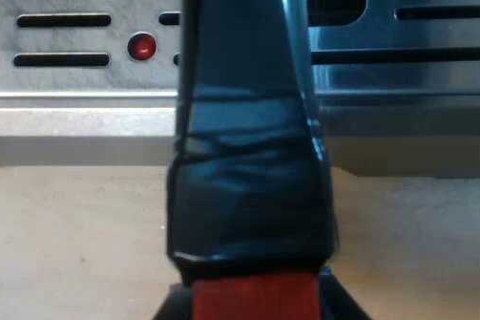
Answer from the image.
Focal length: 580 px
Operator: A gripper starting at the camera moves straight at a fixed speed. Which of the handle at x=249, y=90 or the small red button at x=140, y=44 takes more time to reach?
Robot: the small red button
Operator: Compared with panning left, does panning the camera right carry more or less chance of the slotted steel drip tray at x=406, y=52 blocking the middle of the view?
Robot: more
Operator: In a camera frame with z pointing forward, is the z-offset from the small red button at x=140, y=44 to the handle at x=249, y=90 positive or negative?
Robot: negative
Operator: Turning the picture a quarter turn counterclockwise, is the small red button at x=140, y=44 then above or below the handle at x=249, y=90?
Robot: below
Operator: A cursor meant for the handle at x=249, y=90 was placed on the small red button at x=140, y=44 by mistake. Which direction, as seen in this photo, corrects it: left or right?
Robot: right
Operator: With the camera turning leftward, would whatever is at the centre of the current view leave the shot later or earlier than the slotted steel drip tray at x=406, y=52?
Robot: later
